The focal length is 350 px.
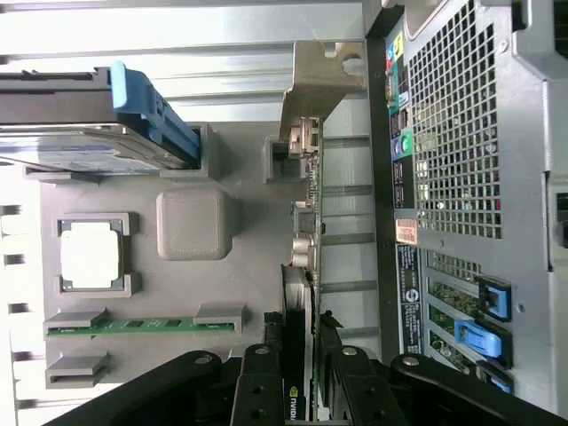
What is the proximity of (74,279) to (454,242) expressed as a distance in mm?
263

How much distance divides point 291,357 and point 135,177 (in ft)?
0.675

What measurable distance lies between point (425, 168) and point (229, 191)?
147 millimetres

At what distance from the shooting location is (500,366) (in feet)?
0.500

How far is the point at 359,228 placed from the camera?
292mm

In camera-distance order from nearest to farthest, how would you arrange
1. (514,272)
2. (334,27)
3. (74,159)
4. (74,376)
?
(514,272)
(74,159)
(74,376)
(334,27)

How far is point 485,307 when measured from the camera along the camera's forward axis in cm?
16.0

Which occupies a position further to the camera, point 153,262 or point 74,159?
point 153,262

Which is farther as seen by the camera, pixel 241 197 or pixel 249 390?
pixel 241 197

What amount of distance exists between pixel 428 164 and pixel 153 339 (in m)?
0.243

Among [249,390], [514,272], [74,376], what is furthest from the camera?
[74,376]

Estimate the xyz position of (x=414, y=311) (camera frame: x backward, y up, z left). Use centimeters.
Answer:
(-27.7, -7.6, -10.4)

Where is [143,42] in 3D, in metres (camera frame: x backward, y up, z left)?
(-0.283, 0.143, 0.114)

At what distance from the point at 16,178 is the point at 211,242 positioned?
238 millimetres

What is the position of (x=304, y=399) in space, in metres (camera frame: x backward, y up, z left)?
(-0.131, -0.069, -0.008)

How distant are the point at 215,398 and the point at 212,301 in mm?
194

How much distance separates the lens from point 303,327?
136 millimetres

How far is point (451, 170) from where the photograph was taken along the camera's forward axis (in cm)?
18.9

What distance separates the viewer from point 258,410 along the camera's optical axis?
0.075 metres

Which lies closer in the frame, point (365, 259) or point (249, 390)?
point (249, 390)

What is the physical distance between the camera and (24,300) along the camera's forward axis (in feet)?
0.931

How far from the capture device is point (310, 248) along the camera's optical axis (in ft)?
0.488

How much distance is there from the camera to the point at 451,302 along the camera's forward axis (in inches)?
8.70
